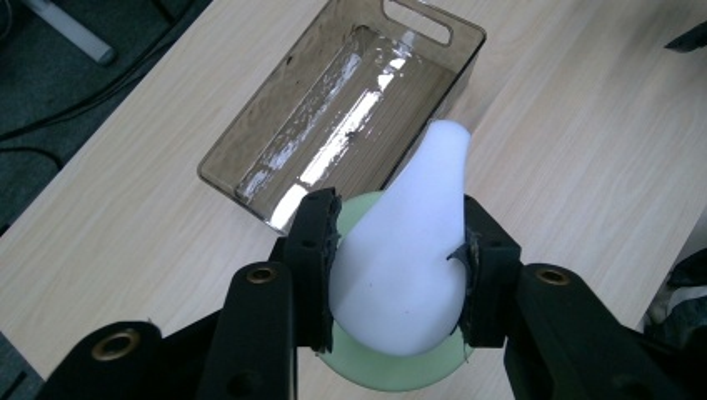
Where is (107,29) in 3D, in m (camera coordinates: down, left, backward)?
(-0.623, 0.895, -1.305)

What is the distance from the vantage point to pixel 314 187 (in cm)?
39.7

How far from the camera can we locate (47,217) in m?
0.425

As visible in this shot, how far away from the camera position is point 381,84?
0.418 meters

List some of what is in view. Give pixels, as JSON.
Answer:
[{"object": "slot handle", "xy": [417, 20]}]

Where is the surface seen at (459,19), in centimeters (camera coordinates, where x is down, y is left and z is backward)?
(-17.1, -10.0, -34.1)

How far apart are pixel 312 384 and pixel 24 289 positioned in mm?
345

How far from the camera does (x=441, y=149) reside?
0.304 ft

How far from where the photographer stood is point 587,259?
13.65 inches

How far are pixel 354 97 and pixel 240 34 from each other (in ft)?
0.582

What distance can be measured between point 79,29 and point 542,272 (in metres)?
1.670

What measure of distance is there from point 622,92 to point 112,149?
58.8cm

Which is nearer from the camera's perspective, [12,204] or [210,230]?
[210,230]

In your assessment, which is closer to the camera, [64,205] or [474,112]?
[474,112]

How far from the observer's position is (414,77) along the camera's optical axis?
0.416 meters

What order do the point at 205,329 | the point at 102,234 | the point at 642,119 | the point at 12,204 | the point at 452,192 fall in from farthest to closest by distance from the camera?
the point at 12,204 > the point at 102,234 > the point at 642,119 > the point at 452,192 > the point at 205,329

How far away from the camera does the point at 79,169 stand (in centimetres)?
43.6

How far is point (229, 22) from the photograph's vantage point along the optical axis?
0.467 m
